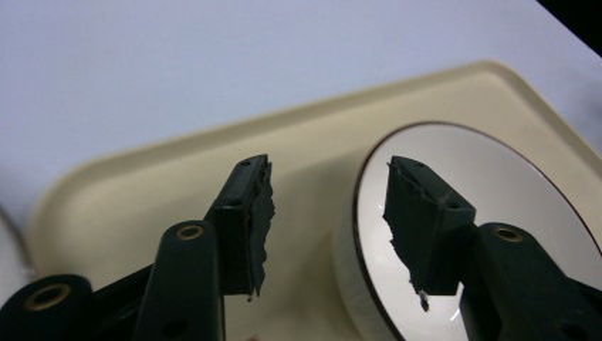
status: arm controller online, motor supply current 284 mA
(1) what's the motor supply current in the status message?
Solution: the motor supply current is 284 mA.
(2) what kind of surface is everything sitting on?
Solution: there's a cream tray resting on a plain, pale surface.
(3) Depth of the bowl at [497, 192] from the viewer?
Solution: Its depth is about 160 mm.
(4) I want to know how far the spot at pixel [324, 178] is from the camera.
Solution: It's about 192 mm away.
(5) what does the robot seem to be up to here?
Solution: probably grasping or placing a white bowl
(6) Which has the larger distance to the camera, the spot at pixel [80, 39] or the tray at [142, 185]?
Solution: the spot at pixel [80, 39]
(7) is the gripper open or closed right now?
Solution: it's open, with a clear gap between the two fingers.
